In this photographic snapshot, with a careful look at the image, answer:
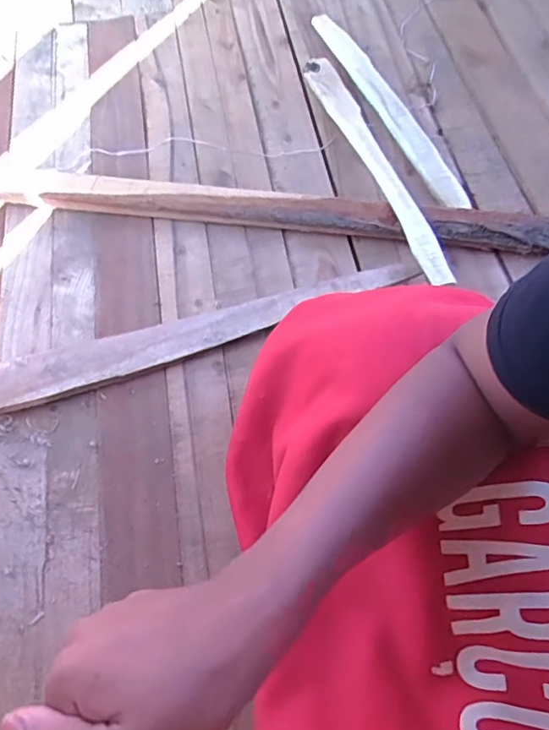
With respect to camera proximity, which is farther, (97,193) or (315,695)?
(97,193)

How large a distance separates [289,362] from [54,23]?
0.842 m

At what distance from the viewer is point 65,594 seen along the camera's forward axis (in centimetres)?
51.5

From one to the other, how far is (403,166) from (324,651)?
2.115 feet

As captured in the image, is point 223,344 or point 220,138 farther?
point 220,138

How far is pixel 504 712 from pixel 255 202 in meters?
0.611

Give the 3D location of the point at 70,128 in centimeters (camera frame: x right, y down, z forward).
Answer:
(-31.7, -36.9, 82.6)

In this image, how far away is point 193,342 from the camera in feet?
2.048

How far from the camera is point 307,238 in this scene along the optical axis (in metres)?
0.717

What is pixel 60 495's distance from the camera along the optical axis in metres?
0.563

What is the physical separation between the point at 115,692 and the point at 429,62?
38.72 inches

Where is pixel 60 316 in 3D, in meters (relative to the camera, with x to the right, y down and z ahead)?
(-0.271, -0.061, 0.669)

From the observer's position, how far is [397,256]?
2.280 ft

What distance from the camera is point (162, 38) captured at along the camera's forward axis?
91.1 cm

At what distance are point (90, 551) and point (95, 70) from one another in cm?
77.4

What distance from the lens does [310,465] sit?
0.451 m

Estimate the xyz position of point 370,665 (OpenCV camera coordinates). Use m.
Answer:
(0.078, 0.246, 0.426)

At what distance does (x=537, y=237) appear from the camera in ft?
2.258

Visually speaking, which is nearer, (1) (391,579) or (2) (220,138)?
(1) (391,579)

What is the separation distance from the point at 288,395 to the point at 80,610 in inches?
11.44

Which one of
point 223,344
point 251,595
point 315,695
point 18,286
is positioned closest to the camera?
point 251,595

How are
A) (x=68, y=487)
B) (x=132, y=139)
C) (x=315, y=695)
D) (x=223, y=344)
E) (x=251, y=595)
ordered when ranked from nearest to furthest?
(x=251, y=595) < (x=315, y=695) < (x=68, y=487) < (x=223, y=344) < (x=132, y=139)

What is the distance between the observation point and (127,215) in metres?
0.730
